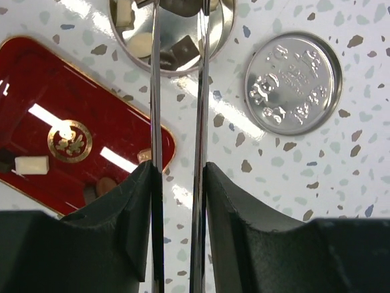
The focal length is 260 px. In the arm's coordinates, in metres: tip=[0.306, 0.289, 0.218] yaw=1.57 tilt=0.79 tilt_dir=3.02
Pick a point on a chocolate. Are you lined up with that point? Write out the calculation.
Chocolate: pixel (140, 42)
Spot straight below the gripper: (163, 135)
Offset right in the picture ≈ -0.027 m
Offset up in the picture ≈ 0.110 m
Picture right, in the arm's axes = (cos(yaw), sin(yaw)) = (cos(1.57), sin(1.57)) = (0.001, 1.000)
Picture up, in the arm's axes = (-sin(yaw), cos(yaw)) = (-1.000, 0.001)
Move = offset right × picture right + offset up × picture up = -0.027 × (0.001, 1.000) + 0.110 × (-1.000, 0.001) = (-0.110, -0.027) m
Target = tip + move = (0.306, 0.289) + (-0.110, -0.027) = (0.196, 0.262) m
Distance to move = √((-0.110)² + (-0.027)²) = 0.113 m
Lined up (within 0.02 m)? 0.113 ≥ 0.02, so no
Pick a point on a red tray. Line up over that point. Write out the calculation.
Red tray: pixel (23, 113)
Spot straight below the gripper: (163, 135)
Offset right in the picture ≈ -0.173 m
Offset up in the picture ≈ 0.030 m
Picture right, in the arm's axes = (cos(yaw), sin(yaw)) = (cos(1.57), sin(1.57)) = (0.001, 1.000)
Picture up, in the arm's axes = (-sin(yaw), cos(yaw)) = (-1.000, 0.001)
Move = offset right × picture right + offset up × picture up = -0.173 × (0.001, 1.000) + 0.030 × (-1.000, 0.001) = (-0.030, -0.173) m
Target = tip + move = (0.306, 0.289) + (-0.030, -0.173) = (0.276, 0.116) m
Distance to move = √((-0.030)² + (-0.173)²) = 0.176 m
Already lined up (within 0.02 m)? 0.176 ≥ 0.02, so no
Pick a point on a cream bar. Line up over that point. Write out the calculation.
Cream bar: pixel (31, 164)
Spot straight below the gripper: (163, 135)
Offset right in the picture ≈ -0.161 m
Offset up in the picture ≈ -0.033 m
Picture right, in the arm's axes = (cos(yaw), sin(yaw)) = (cos(1.57), sin(1.57)) = (0.001, 1.000)
Picture up, in the arm's axes = (-sin(yaw), cos(yaw)) = (-1.000, 0.001)
Move = offset right × picture right + offset up × picture up = -0.161 × (0.001, 1.000) + (-0.033) × (-1.000, 0.001) = (0.033, -0.161) m
Target = tip + move = (0.306, 0.289) + (0.033, -0.161) = (0.339, 0.128) m
Distance to move = √(0.033² + (-0.161)²) = 0.164 m
Already lined up (within 0.02 m)? 0.164 ≥ 0.02, so no
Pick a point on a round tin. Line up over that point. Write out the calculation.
Round tin: pixel (229, 19)
Spot straight below the gripper: (163, 135)
Offset right in the picture ≈ 0.079 m
Offset up in the picture ≈ 0.142 m
Picture right, in the arm's axes = (cos(yaw), sin(yaw)) = (cos(1.57), sin(1.57)) = (0.001, 1.000)
Picture up, in the arm's axes = (-sin(yaw), cos(yaw)) = (-1.000, 0.001)
Move = offset right × picture right + offset up × picture up = 0.079 × (0.001, 1.000) + 0.142 × (-1.000, 0.001) = (-0.142, 0.079) m
Target = tip + move = (0.306, 0.289) + (-0.142, 0.079) = (0.164, 0.368) m
Distance to move = √((-0.142)² + 0.079²) = 0.162 m
Already lined up (within 0.02 m)? 0.162 ≥ 0.02, so no
